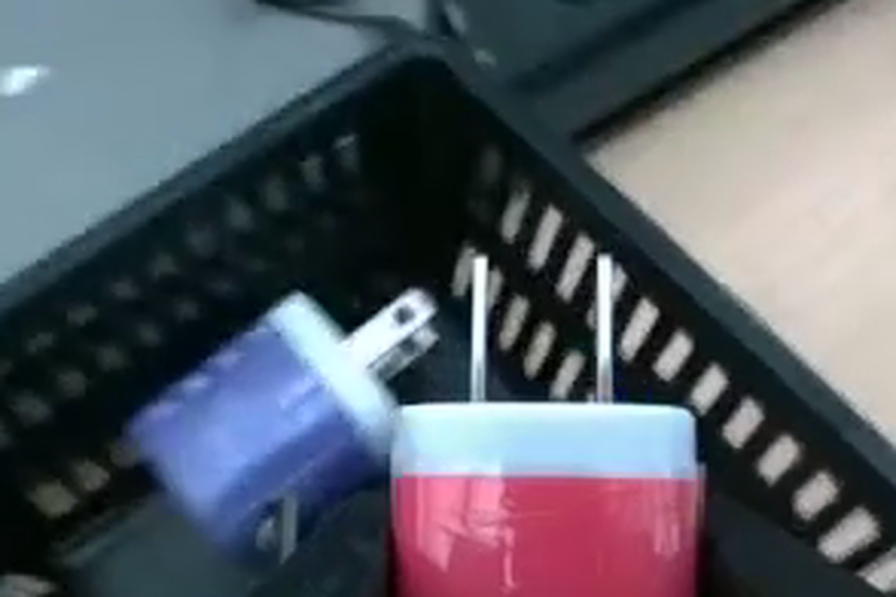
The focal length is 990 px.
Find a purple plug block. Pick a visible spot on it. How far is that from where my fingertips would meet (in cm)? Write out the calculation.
Where the fingertips would meet: at (525, 529), depth ≈ 11.0 cm
Purple plug block: at (251, 415), depth ≈ 14.4 cm
Forward = object depth - fingertip depth = 14.4 - 11.0 = 3.4 cm
Right of the fingertips ≈ -3.7 cm
Down from the fingertips ≈ -1.0 cm
Straight-line distance = sqrt(forward^2 + right^2 + down^2) = sqrt(3.4^2 + (-3.7)^2 + (-1.0)^2) = 5.1 cm
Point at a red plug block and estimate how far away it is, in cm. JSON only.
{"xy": [547, 561], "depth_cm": 8.2}
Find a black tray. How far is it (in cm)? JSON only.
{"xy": [65, 449], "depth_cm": 15.3}
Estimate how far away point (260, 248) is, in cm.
15.0
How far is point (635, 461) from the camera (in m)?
0.084
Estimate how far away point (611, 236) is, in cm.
14.0
